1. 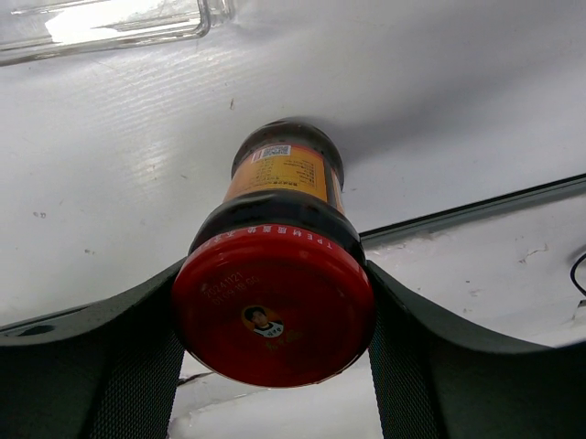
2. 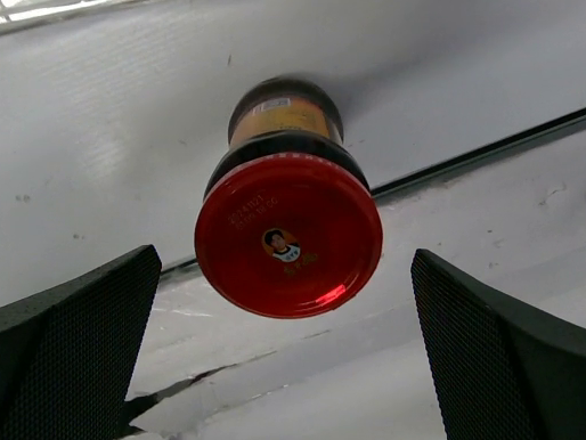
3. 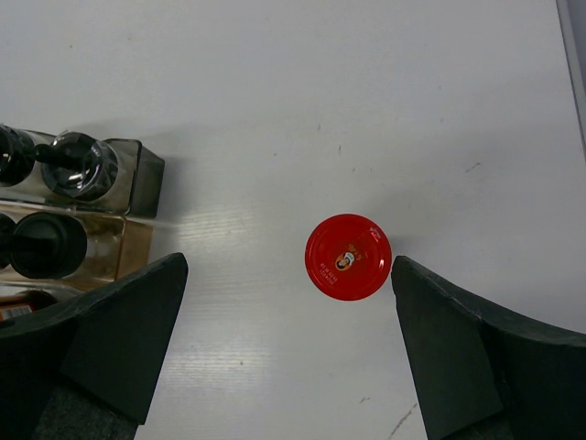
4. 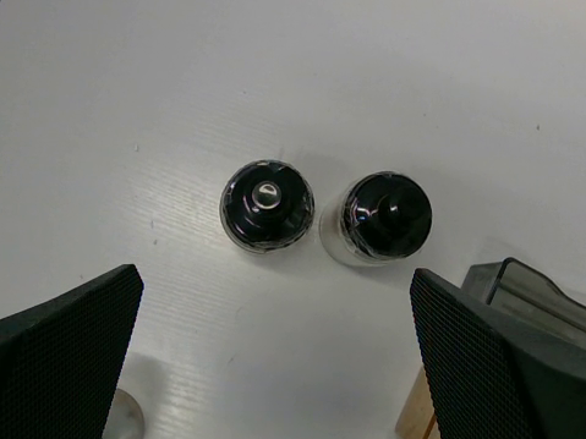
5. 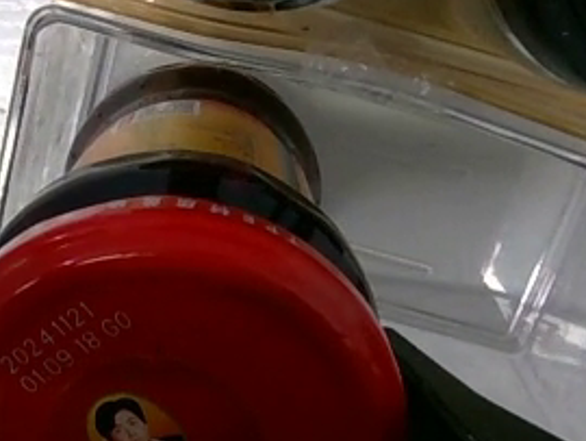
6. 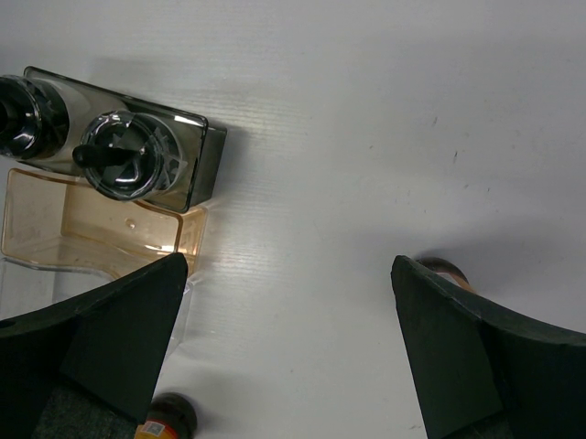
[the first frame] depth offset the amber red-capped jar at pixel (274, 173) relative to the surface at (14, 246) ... -4.9 in
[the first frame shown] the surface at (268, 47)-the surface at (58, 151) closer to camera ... The surface at (268, 47)
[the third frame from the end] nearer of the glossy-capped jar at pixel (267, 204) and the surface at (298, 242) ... The glossy-capped jar at pixel (267, 204)
